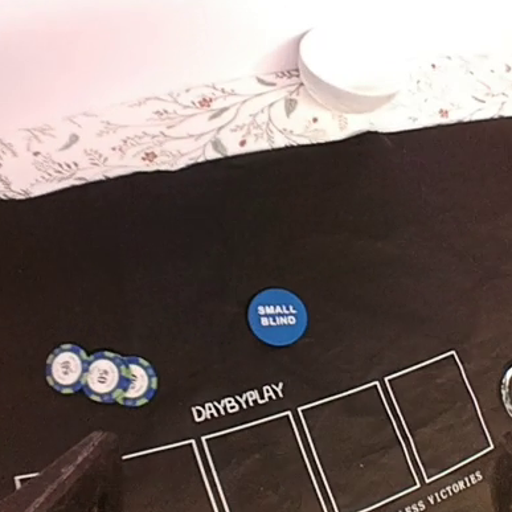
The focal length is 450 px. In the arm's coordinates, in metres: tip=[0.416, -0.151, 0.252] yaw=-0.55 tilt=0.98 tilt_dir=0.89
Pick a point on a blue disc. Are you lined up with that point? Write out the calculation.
Blue disc: at (277, 314)
Going straight down, the gripper lands at: (247, 467)
Gap right in the picture ≈ 0.020 m
Gap up in the picture ≈ 0.124 m
Picture right, in the arm's axes = (cos(yaw), sin(yaw)) = (cos(-0.55), sin(-0.55)) = (0.853, -0.523)
Picture up, in the arm's axes = (-sin(yaw), cos(yaw)) = (0.523, 0.853)
Move = gap right × picture right + gap up × picture up = 0.020 × (0.853, -0.523) + 0.124 × (0.523, 0.853) = (0.082, 0.095) m
Goal = tip + move = (0.416, -0.151) + (0.082, 0.095) = (0.498, -0.056) m
Distance to move = √(0.082² + 0.095²) = 0.125 m
Lined up (within 0.02 m)? 0.125 ≥ 0.02, so no
